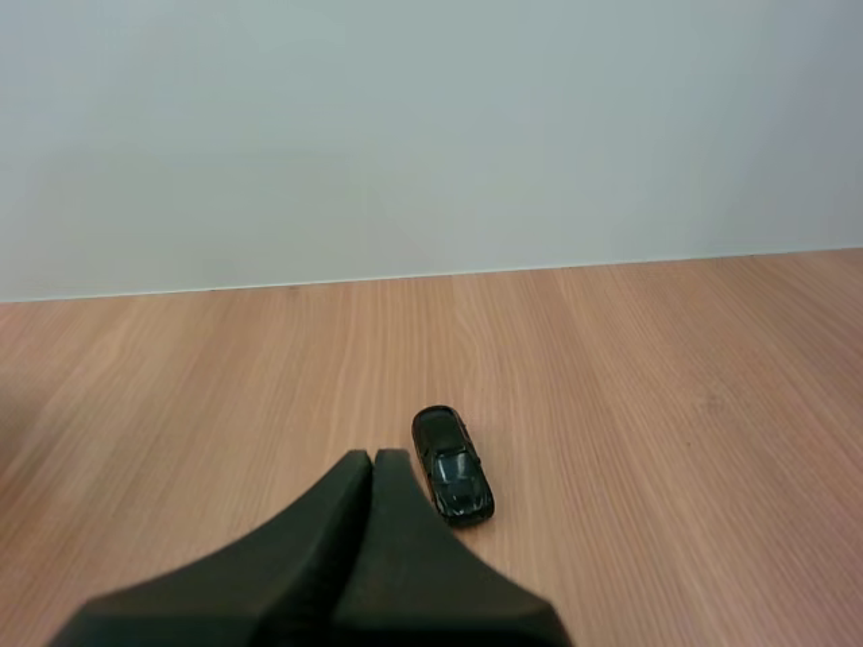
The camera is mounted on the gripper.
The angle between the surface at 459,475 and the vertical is 82°.
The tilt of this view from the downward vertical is 55°.
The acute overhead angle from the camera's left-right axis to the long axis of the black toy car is 74°.
